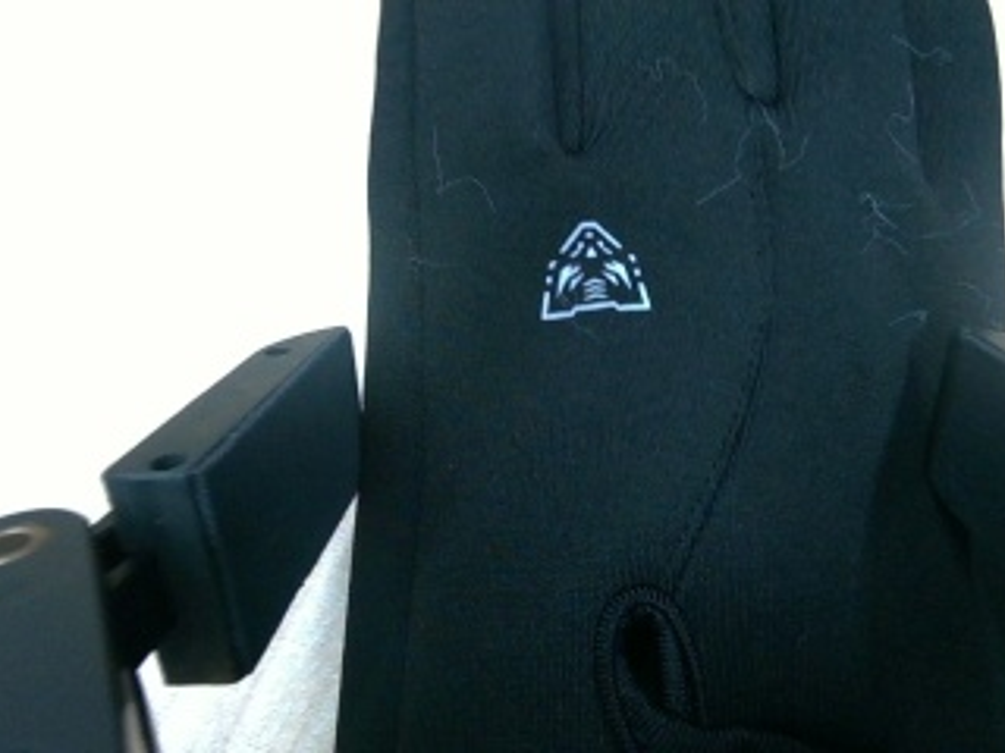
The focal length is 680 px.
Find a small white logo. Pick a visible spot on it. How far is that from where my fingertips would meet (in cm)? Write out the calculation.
Where the fingertips would meet: pixel (661, 389), depth ≈ 11.2 cm
Small white logo: pixel (592, 280), depth ≈ 9.8 cm
Forward = object depth - fingertip depth = 9.8 - 11.2 = -1.4 cm
Right of the fingertips ≈ -1.1 cm
Down from the fingertips ≈ -1.6 cm
Straight-line distance = sqrt(forward^2 + right^2 + down^2) = sqrt((-1.4)^2 + (-1.1)^2 + (-1.6)^2) = 2.4 cm
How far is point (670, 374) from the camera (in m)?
0.095
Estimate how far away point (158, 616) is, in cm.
6.3
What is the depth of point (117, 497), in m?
0.061
